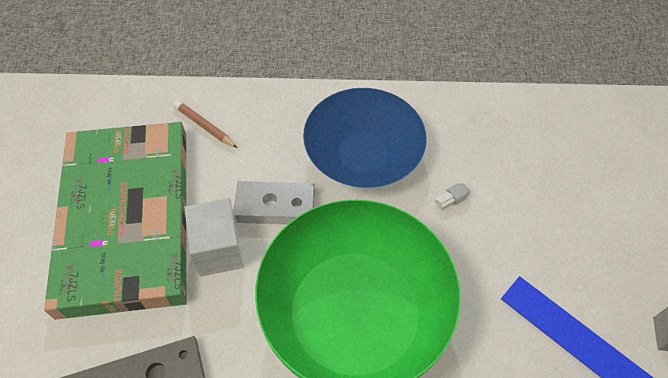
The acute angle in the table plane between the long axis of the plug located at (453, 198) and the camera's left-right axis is 32°.
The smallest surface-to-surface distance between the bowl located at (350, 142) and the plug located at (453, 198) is 3.6 cm.
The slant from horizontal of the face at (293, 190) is 0°.
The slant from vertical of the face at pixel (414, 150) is 47°.
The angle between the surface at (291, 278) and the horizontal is 46°.
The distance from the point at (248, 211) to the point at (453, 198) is 19.4 cm.
